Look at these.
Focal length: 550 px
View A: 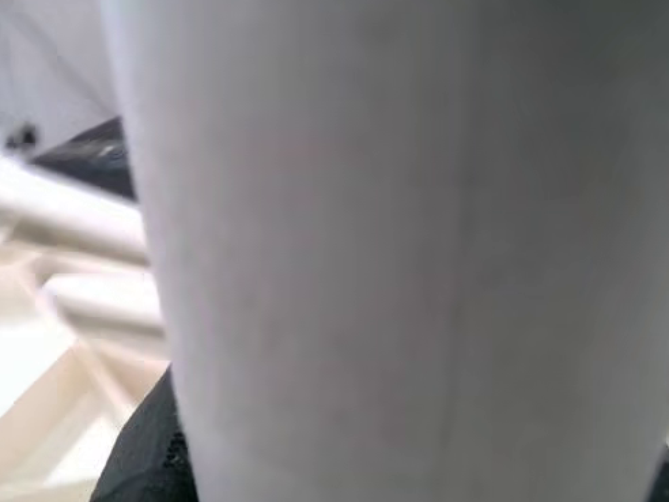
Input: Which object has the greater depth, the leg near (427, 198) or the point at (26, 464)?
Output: the point at (26, 464)
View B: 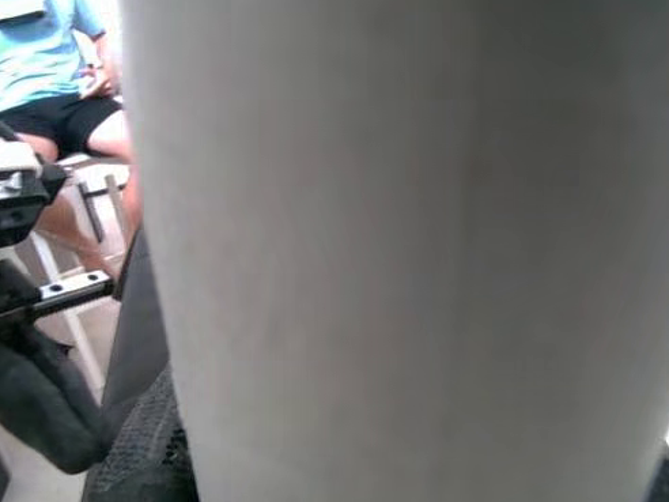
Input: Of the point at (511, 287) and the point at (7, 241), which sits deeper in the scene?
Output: the point at (7, 241)
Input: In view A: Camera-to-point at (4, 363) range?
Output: ~265 mm
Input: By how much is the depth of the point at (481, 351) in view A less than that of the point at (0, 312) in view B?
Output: 184 mm
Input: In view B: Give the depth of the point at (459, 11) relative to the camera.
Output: ~40 mm
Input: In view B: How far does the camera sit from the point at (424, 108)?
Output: ~42 mm
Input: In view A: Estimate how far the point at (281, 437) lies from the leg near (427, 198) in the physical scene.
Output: ~30 mm
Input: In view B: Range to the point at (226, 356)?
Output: ~57 mm
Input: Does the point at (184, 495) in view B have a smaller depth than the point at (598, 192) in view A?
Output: no
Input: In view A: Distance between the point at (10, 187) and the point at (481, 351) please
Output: ~388 mm
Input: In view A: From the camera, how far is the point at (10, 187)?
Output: ~358 mm
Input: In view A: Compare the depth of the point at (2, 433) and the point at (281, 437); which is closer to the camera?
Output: the point at (281, 437)
